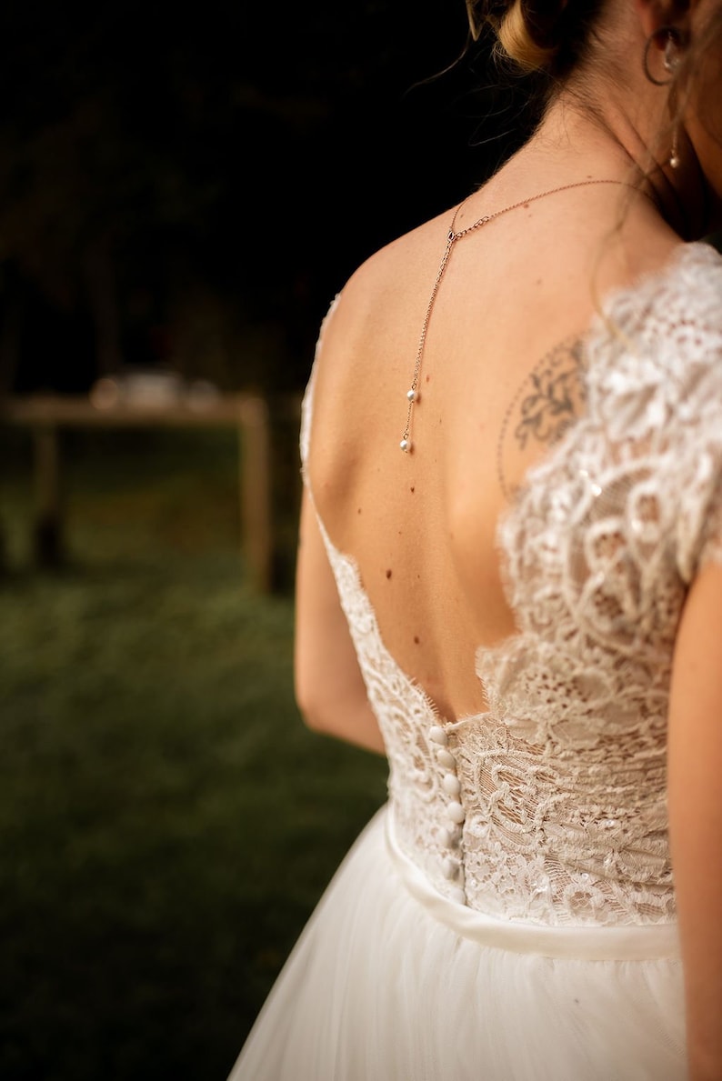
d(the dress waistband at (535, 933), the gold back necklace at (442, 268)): 38.4 centimetres.
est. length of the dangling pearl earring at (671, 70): 7.2 centimetres.
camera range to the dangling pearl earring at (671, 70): 77.9 centimetres.
